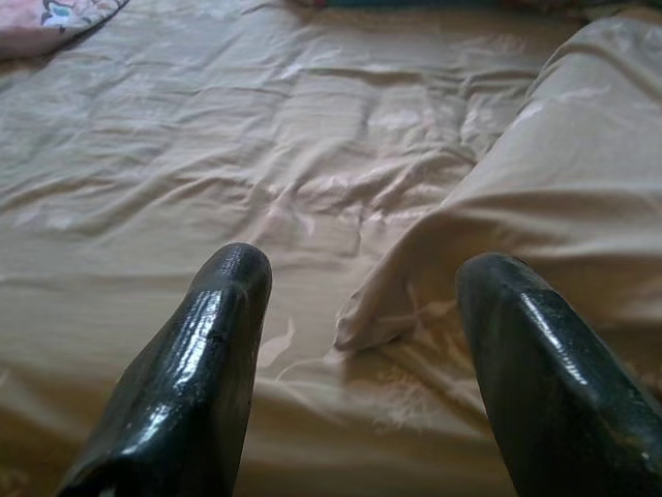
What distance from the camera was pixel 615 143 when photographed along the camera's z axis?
391 mm

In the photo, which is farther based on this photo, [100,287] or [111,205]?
[111,205]

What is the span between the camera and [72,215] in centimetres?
45.8

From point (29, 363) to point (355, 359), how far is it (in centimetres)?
27.5

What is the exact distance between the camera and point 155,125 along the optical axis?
22.87 inches

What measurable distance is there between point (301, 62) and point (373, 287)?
52.9 centimetres

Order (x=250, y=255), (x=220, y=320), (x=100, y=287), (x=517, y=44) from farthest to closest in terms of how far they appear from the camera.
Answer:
(x=517, y=44) > (x=100, y=287) > (x=250, y=255) > (x=220, y=320)

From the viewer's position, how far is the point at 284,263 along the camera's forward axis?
1.381 feet

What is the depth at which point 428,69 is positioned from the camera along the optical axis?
2.313 ft

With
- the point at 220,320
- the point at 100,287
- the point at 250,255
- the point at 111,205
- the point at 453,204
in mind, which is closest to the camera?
the point at 220,320

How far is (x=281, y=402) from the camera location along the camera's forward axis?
0.330 m

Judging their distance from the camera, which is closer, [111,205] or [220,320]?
[220,320]

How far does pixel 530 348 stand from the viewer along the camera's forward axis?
0.227 feet

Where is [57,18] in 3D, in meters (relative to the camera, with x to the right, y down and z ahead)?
(-0.516, -0.434, 0.767)

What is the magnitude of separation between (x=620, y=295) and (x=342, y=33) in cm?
70.5

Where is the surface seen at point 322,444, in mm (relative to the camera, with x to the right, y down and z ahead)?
(-9, 152, 325)

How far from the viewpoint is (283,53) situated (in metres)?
0.741

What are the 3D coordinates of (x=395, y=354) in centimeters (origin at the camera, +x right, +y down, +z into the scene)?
(5.2, 8.7, 34.9)

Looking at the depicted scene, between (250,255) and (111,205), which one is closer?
(250,255)

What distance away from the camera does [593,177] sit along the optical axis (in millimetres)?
349

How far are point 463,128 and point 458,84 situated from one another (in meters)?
0.121

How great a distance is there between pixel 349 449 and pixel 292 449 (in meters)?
0.045

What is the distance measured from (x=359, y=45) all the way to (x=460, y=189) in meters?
0.511
